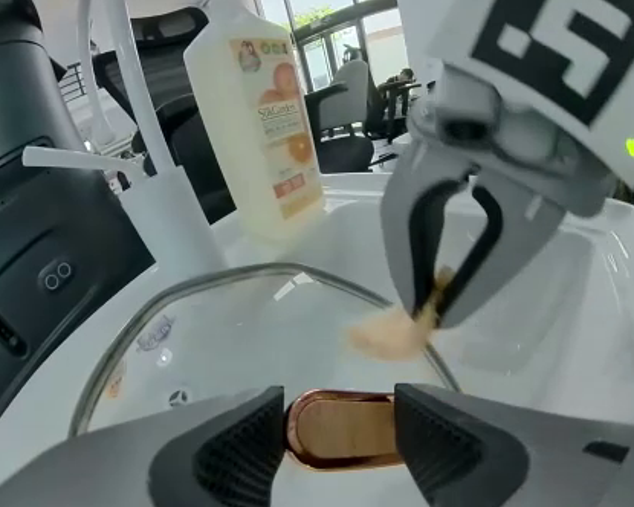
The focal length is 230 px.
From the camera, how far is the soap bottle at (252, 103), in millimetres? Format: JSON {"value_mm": 188}
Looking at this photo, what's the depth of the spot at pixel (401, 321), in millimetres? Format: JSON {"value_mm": 138}
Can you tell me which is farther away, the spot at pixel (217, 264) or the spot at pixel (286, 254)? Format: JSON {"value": "spot at pixel (286, 254)"}
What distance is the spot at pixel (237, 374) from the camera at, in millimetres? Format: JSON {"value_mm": 199}
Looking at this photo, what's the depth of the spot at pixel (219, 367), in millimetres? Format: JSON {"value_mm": 186}
